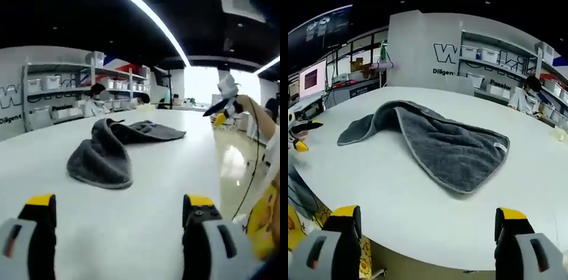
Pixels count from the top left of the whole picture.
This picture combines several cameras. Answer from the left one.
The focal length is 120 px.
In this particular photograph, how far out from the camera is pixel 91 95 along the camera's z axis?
6.377ft

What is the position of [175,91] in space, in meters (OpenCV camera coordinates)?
(1.892, -2.488, 5.913)

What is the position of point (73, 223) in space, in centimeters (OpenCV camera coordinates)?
(-9.1, 12.0, 12.6)

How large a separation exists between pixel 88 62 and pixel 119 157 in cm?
340.1

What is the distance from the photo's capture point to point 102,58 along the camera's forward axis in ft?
8.916

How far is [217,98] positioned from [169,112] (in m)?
4.902

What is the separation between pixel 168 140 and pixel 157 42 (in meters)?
4.692

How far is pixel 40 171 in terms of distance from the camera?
0.782 feet

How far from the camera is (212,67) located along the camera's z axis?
4608mm

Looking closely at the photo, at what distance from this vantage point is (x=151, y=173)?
0.857ft

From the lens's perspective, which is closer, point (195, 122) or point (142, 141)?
point (142, 141)

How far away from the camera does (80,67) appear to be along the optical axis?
2.327 metres

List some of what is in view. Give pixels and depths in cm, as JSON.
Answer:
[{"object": "towel", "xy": [107, 154], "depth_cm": 30.7}]

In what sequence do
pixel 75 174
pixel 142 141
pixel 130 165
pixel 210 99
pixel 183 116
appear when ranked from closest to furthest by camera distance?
pixel 75 174 → pixel 130 165 → pixel 142 141 → pixel 183 116 → pixel 210 99

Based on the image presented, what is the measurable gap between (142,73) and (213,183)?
5972 mm

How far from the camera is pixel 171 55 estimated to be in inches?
180.32

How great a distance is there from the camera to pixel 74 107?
2.455m

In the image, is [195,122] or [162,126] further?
[195,122]
